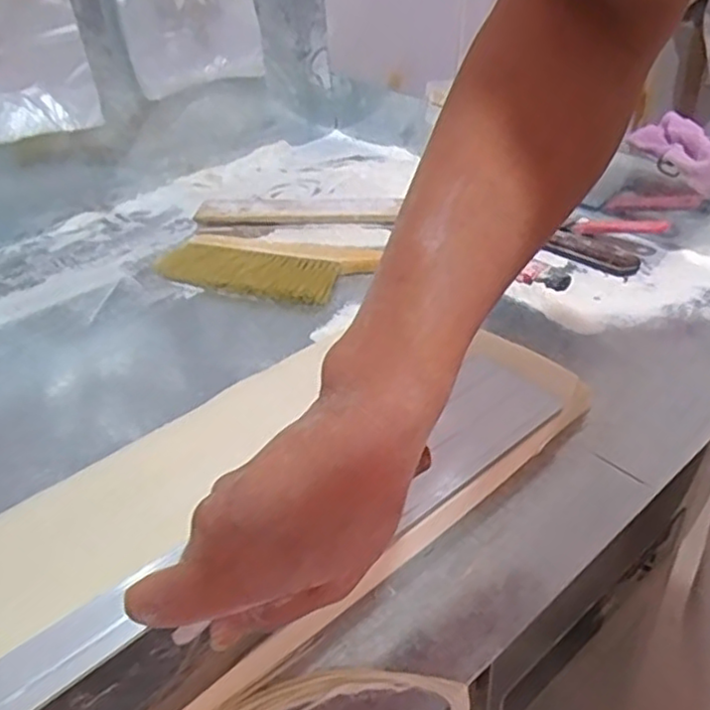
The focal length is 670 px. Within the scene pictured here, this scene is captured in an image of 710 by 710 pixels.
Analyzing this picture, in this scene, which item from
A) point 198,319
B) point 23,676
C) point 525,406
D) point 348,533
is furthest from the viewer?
point 198,319

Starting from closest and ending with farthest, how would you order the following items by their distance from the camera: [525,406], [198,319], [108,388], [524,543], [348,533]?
[348,533]
[524,543]
[525,406]
[108,388]
[198,319]

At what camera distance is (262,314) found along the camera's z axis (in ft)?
2.434

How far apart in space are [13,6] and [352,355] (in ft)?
2.326

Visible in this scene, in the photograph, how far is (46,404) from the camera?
0.630 meters

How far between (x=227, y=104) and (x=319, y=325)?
55.2cm

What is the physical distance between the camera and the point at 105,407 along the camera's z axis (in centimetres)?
62.6

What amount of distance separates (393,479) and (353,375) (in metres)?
0.051

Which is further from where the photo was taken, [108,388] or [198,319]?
[198,319]

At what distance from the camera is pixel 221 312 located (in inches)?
29.69

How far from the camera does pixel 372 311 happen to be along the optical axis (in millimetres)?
324

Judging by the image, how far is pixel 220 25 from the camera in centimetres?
97.2

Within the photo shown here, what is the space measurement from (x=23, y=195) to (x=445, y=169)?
88.6cm

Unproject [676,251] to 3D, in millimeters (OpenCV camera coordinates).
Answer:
(373, -118, 768)

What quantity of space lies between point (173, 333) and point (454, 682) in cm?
47.5

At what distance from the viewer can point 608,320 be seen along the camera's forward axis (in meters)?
0.668

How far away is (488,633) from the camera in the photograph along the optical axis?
40.3 centimetres

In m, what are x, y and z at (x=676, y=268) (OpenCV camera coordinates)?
(0.361, -0.096, 0.743)

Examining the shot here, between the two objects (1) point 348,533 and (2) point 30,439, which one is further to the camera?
(2) point 30,439

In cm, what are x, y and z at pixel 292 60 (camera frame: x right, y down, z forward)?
(-9.9, -47.7, 112.1)

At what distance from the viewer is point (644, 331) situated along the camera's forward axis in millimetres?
648

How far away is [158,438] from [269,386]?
0.100m

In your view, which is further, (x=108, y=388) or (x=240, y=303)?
(x=240, y=303)
